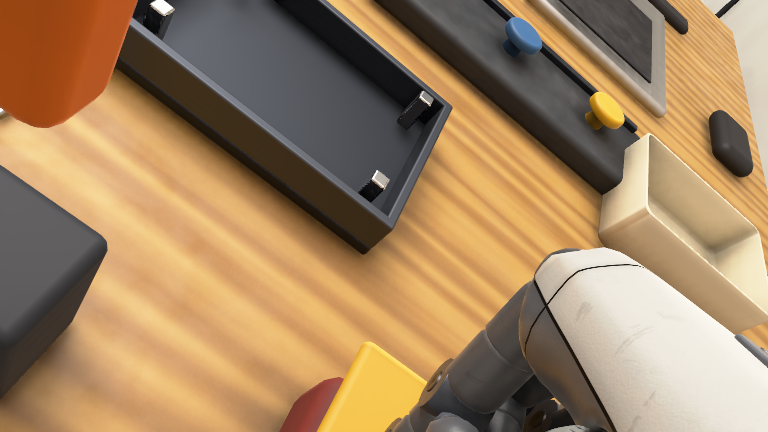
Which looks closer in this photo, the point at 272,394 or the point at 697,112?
the point at 272,394

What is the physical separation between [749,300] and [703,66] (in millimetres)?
692

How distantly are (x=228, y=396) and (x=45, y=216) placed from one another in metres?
0.135

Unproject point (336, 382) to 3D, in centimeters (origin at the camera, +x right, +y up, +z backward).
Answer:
(-2.3, -8.2, -29.5)

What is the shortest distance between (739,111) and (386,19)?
0.823 m

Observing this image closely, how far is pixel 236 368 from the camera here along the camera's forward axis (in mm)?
320

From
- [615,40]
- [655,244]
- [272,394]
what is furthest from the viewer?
[615,40]

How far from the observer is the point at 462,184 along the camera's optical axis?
0.514 m

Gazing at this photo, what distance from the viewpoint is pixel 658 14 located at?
1055 mm

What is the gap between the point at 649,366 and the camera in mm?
92

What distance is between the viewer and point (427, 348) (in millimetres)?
400

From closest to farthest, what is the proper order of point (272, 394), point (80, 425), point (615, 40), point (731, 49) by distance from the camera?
point (80, 425) < point (272, 394) < point (615, 40) < point (731, 49)

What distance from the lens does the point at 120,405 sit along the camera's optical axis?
0.280m

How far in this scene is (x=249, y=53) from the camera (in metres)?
0.435

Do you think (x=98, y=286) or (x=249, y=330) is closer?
(x=98, y=286)

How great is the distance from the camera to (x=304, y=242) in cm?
38.8

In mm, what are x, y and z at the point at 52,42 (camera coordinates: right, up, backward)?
(-67, 35, -121)

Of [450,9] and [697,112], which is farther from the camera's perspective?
[697,112]

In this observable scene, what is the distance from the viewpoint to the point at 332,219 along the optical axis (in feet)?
1.306

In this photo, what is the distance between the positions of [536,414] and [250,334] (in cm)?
19.7

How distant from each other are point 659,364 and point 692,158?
85.5 cm

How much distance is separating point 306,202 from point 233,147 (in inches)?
2.29

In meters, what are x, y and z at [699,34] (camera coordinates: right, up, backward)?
(0.639, 0.367, -1.215)
